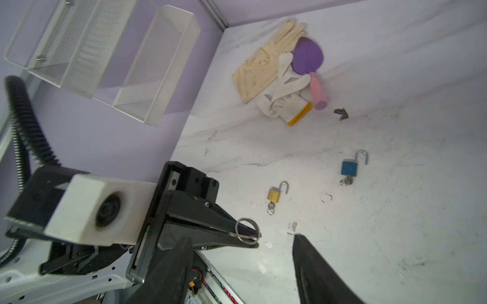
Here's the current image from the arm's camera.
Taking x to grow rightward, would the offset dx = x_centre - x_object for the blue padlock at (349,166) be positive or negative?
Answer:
negative
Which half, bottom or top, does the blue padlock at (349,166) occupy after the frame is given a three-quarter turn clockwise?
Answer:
top
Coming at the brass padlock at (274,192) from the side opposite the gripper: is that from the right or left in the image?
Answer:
right
